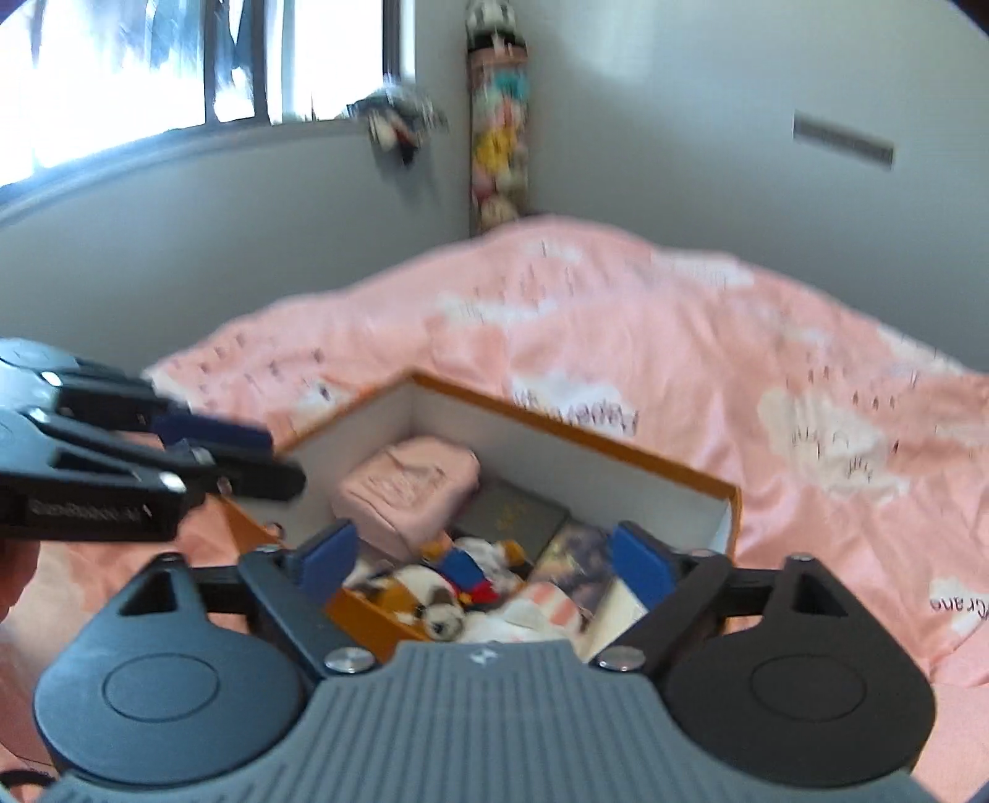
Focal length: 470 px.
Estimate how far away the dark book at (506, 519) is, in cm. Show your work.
Actual size ≈ 8.0 cm
Endpoints: (465, 502), (551, 539)
Size in pixels = √((551 - 465)² + (539 - 502)²) = 94 px
Depth = focal length × actual size / size in pixels = 470 × 8.0 / 94 = 40.0 cm
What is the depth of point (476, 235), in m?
2.187
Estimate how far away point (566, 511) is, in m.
0.395
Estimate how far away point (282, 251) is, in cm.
145.8
